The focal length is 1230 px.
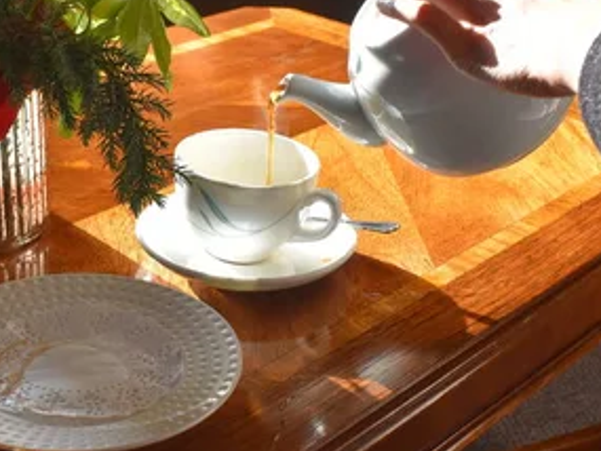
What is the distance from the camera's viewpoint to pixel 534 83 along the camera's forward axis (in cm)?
70

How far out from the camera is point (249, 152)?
1.04 meters

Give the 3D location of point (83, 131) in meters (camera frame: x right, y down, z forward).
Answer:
(-0.15, -0.07, 0.86)

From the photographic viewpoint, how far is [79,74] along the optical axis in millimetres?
831

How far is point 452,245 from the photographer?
104 cm

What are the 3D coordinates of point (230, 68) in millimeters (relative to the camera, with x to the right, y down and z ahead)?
(-80, -179, 1416)

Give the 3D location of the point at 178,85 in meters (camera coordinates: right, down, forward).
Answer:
(-0.13, -0.15, 1.35)

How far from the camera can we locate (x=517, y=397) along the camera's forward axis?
0.96m

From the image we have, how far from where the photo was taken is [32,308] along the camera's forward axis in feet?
2.82

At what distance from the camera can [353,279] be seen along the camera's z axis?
3.19 ft

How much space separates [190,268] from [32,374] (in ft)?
0.57

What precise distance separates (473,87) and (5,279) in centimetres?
38

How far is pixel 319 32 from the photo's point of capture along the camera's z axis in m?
1.57

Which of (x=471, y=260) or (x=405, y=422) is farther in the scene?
(x=471, y=260)

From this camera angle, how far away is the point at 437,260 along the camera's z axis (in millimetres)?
1013

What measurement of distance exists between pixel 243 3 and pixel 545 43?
5.85ft

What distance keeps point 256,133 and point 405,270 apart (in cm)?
18

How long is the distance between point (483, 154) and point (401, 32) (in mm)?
106

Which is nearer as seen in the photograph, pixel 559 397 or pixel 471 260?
pixel 471 260

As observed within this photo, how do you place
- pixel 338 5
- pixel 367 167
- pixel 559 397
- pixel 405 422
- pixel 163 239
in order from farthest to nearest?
pixel 338 5 → pixel 559 397 → pixel 367 167 → pixel 163 239 → pixel 405 422

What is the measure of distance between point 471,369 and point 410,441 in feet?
0.26

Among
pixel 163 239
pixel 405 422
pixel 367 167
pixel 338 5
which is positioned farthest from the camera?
pixel 338 5

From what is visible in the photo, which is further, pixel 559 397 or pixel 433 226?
pixel 559 397
